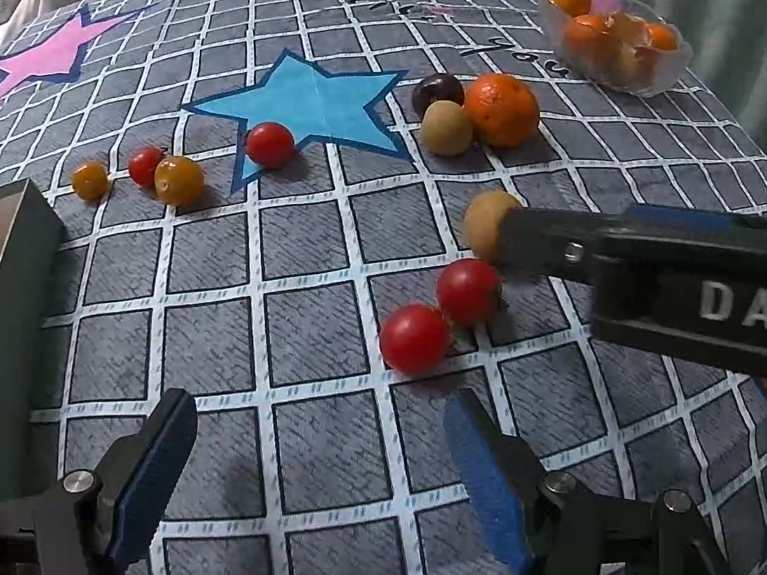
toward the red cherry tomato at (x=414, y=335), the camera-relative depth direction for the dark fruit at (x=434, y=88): closer
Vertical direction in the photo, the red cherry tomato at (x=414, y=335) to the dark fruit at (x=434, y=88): up.
